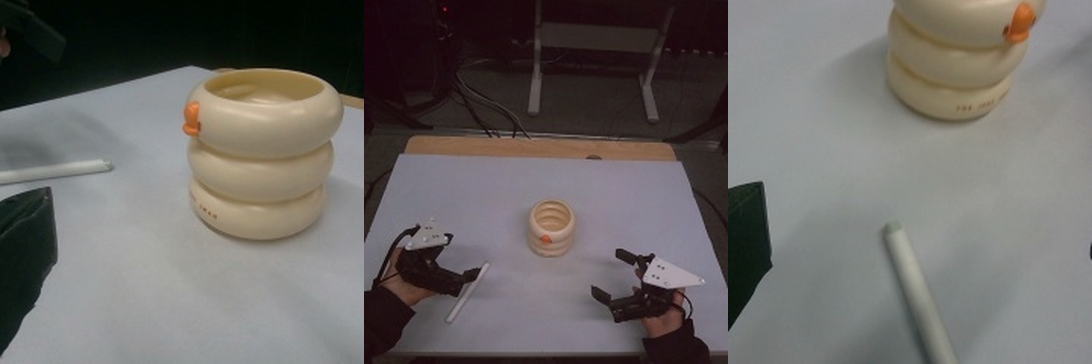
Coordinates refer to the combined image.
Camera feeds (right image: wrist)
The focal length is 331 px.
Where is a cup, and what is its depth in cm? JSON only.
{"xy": [957, 61], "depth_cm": 21.4}
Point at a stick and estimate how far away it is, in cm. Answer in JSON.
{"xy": [915, 288], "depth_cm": 18.7}
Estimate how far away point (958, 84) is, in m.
0.227
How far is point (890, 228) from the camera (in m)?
0.207
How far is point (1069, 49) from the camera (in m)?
0.334
